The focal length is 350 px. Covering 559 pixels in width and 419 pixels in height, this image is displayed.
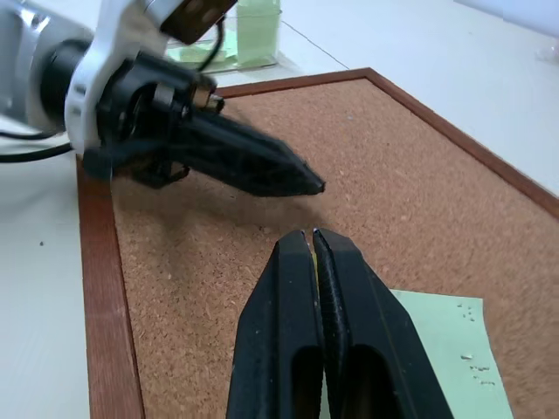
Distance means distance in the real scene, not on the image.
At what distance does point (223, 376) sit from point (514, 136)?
0.33m

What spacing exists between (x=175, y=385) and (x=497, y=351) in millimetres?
143

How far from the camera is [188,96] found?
0.535ft

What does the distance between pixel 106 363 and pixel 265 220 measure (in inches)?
4.22

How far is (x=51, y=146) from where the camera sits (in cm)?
25.0

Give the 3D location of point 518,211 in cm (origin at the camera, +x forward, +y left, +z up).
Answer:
(22.5, -16.1, -0.2)

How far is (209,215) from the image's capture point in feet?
0.67

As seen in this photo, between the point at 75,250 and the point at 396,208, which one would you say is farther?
the point at 396,208

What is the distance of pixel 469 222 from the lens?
215 millimetres

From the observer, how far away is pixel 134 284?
169 mm

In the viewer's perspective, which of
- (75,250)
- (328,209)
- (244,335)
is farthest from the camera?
(328,209)

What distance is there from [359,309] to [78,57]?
184mm

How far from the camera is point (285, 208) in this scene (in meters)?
0.21

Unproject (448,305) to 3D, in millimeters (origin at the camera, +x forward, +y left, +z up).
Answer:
(170, -86, -49)

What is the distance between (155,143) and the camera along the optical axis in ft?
0.55

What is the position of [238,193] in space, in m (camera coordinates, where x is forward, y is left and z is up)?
(0.220, 0.024, 0.010)

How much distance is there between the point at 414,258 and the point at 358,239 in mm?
32

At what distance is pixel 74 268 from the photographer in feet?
0.58

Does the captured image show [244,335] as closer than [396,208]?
Yes

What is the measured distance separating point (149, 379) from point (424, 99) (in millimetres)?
353

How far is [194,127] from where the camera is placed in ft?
0.54

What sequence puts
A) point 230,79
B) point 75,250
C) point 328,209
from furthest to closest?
point 230,79, point 328,209, point 75,250

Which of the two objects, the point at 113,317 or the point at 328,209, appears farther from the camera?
the point at 328,209
